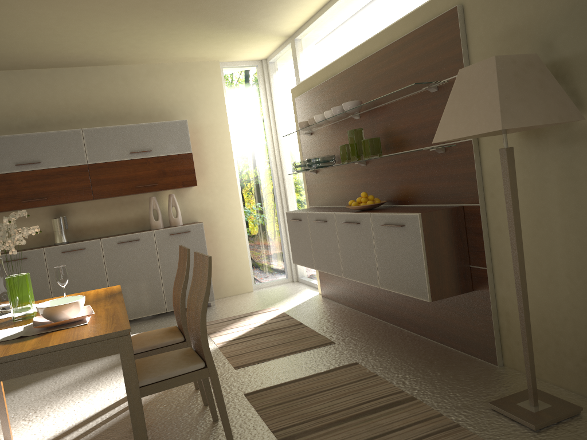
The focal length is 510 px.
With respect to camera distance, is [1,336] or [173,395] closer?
[1,336]

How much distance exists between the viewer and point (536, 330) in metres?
2.93

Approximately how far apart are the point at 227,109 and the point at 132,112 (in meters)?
1.20

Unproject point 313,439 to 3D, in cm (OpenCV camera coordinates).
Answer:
(10, 114, 265)

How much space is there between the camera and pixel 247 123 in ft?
22.0

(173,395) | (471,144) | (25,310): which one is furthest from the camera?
(173,395)

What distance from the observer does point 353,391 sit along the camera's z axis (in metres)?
3.15

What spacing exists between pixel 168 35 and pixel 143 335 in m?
3.24

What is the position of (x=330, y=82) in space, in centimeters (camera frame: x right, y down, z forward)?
(35, -129, 478)

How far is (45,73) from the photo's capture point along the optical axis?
18.8 ft

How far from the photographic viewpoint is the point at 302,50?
5.63m

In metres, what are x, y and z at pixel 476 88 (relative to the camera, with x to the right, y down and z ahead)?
(0.87, -0.62, 2.41)

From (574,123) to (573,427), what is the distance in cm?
146

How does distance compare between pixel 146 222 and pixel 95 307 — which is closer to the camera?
pixel 95 307

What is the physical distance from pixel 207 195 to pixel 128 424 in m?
3.62

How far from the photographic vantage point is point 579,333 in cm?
266

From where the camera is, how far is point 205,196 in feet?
21.0

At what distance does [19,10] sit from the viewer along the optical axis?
405 centimetres

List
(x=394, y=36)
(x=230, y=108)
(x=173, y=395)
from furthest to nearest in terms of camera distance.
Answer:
1. (x=230, y=108)
2. (x=394, y=36)
3. (x=173, y=395)

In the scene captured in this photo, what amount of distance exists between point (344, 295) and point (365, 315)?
49 centimetres

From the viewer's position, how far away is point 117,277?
5723 millimetres

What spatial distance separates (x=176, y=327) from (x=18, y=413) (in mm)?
1306

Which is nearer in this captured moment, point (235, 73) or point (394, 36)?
point (394, 36)
